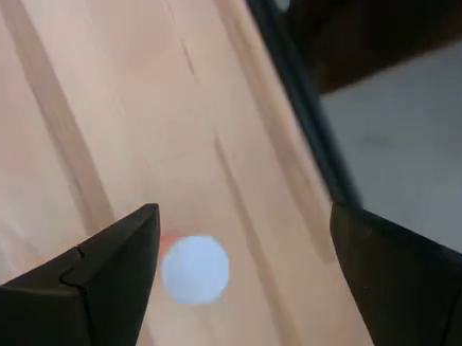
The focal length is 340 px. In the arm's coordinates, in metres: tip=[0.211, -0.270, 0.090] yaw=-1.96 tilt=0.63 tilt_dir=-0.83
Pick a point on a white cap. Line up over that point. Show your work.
White cap: pixel (195, 265)
Spot straight below the gripper: (185, 224)
Offset right in the picture ≈ -0.009 m (as if seen from straight overhead; perspective puts the point's pixel right of the landing spot)
Offset up in the picture ≈ -0.017 m
Picture right, in the arm's axes = (cos(yaw), sin(yaw)) = (cos(-1.96), sin(-1.96)) = (-0.379, -0.925)
Picture up, in the arm's axes = (-sin(yaw), cos(yaw)) = (0.925, -0.379)
Move = offset right × picture right + offset up × picture up = -0.009 × (-0.379, -0.925) + (-0.017) × (0.925, -0.379) = (-0.012, 0.015) m
Goal = tip + move = (0.211, -0.270) + (-0.012, 0.015) = (0.199, -0.255) m
Length of the move = √((-0.012)² + 0.015²) = 0.019 m
Already lined up (within 0.02 m)? 0.019 < 0.02, so yes
